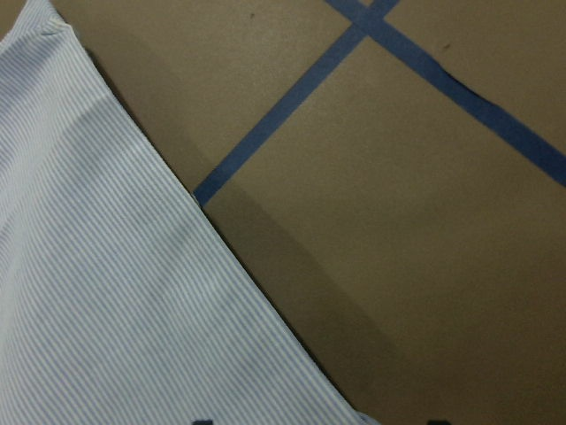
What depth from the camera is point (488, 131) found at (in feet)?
0.560

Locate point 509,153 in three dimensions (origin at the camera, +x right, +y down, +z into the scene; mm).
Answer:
(92, -23, 167)

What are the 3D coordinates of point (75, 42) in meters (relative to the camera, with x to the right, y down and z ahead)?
(-0.124, -0.100, 0.243)

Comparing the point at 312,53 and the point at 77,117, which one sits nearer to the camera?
the point at 312,53

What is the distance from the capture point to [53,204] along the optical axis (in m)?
0.212

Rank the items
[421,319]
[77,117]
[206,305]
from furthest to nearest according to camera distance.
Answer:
[77,117]
[206,305]
[421,319]

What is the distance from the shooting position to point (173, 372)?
0.608ft

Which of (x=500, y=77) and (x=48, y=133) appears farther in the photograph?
(x=48, y=133)

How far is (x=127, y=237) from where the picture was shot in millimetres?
202

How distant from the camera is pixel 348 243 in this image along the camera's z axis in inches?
7.11

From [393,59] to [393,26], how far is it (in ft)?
0.056

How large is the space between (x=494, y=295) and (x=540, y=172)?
0.052 metres

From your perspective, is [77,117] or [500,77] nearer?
[500,77]

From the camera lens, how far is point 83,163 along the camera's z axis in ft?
0.707

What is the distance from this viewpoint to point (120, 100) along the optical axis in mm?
233

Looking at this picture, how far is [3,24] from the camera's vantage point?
280 mm

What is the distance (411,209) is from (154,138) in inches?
5.47

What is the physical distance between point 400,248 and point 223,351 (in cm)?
8.9

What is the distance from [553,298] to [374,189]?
8.0 cm

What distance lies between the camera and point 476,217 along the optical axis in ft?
0.547

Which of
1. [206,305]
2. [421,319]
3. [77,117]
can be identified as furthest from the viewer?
[77,117]

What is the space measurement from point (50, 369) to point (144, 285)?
2.35 inches

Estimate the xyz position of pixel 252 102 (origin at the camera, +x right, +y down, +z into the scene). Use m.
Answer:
(-0.016, -0.055, 0.208)
